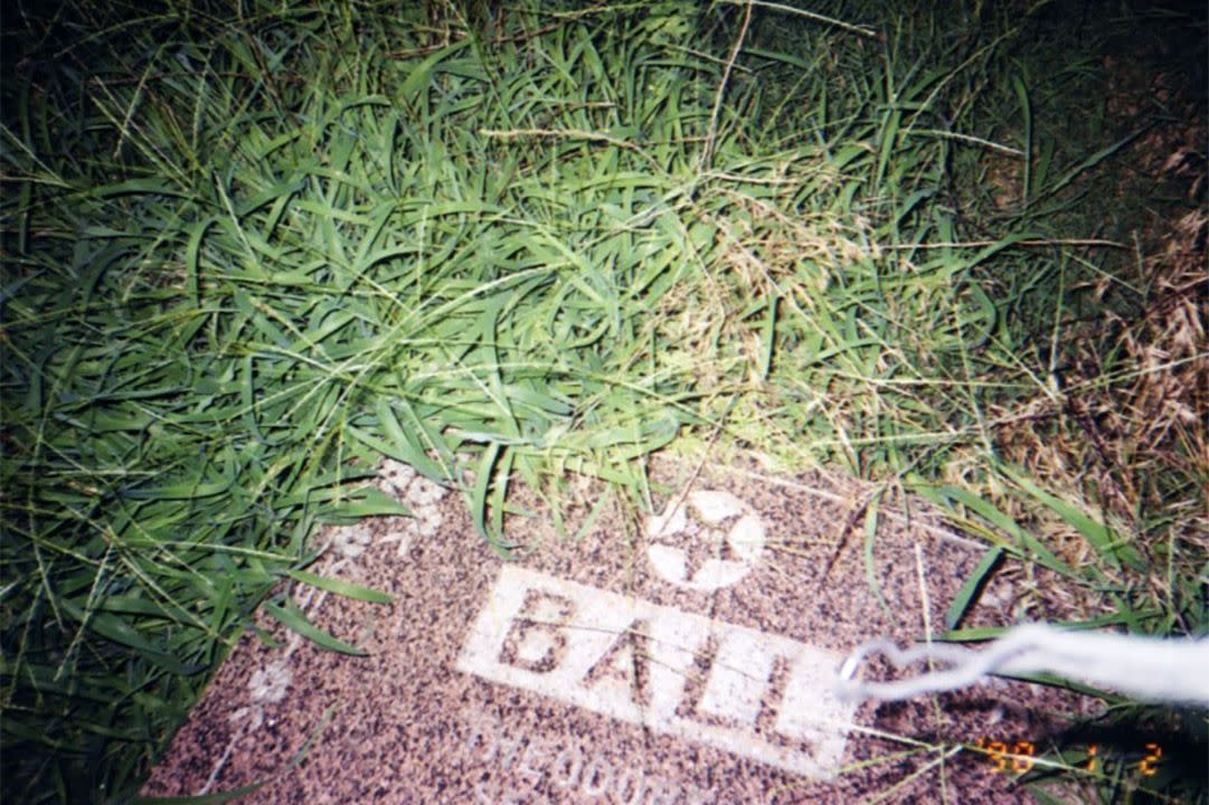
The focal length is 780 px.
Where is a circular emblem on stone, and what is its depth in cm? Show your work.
Location: (705, 540)
Opposite edges: (646, 550), (763, 531)
Size in the image = sqrt((763 - 646)**2 + (550 - 531)**2) = 119 px
Physical size ~ 7.5 cm
Depth = focal length * physical size / size in the image = 780 * 7.5 / 119 = 49.2 cm
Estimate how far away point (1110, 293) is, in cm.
59.4
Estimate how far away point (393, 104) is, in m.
0.644
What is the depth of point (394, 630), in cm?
46.9
